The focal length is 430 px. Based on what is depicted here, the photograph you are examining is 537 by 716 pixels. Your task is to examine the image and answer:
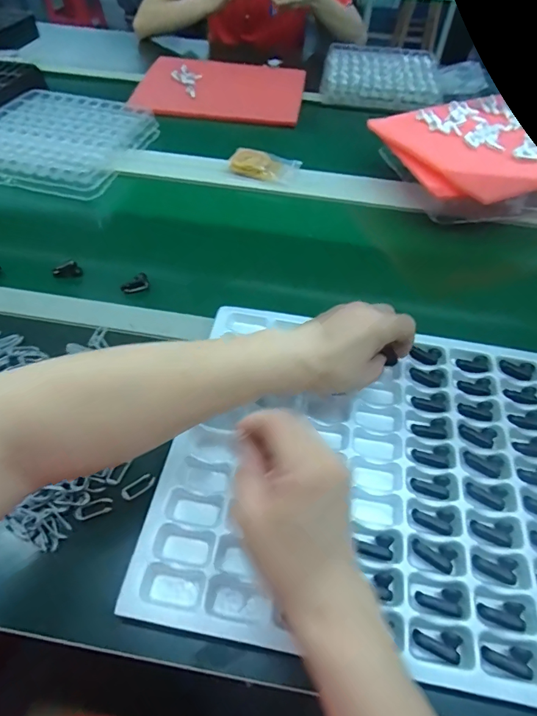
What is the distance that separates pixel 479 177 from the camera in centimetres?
59.6

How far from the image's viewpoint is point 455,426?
0.43 m

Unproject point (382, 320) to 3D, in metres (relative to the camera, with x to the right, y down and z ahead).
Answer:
(0.103, -0.034, 0.387)

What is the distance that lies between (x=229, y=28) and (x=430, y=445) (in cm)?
122.5

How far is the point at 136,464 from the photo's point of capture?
403mm

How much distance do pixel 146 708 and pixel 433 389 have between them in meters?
0.51

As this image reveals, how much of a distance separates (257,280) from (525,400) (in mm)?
617

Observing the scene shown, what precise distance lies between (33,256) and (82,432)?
846 millimetres

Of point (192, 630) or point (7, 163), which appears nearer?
point (192, 630)

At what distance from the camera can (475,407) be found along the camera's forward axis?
1.463 feet

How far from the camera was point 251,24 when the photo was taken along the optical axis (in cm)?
114.3

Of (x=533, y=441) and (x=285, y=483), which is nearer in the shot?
(x=285, y=483)

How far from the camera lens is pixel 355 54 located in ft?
3.17

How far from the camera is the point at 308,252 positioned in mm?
860

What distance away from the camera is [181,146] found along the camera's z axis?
847 mm

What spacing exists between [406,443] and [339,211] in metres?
0.47

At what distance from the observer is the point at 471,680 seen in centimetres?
30.5

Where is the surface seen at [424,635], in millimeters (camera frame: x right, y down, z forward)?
(116, 207, 321)

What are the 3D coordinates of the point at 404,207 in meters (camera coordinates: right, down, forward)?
(0.219, -0.243, 0.694)

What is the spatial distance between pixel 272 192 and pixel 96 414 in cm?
54.0

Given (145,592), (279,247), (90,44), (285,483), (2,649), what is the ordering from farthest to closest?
(90,44) → (279,247) → (2,649) → (145,592) → (285,483)

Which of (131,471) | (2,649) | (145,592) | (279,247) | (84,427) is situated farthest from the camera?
(279,247)

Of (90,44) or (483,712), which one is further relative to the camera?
(90,44)
